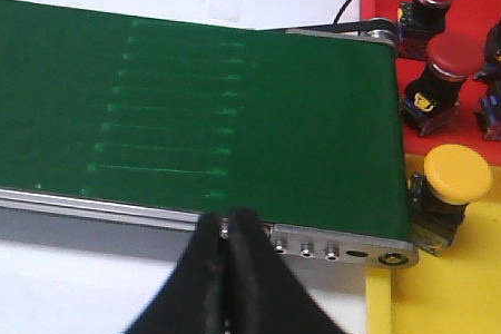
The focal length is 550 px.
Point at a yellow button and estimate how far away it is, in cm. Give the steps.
Pixel: (457, 172)
Endpoints: (444, 145), (472, 201)
Size in pixels = sqrt((472 - 444)^2 + (201 - 145)^2) = 63 px
Actual size: about 3.5 cm
Distance from the camera = focal length * actual size / size in pixels = 550 * 3.5 / 63 = 30.6 cm
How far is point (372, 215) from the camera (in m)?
0.30
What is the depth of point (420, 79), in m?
0.40
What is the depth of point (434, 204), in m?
0.33
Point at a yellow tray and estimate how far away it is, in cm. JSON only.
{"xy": [459, 317], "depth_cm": 34.0}
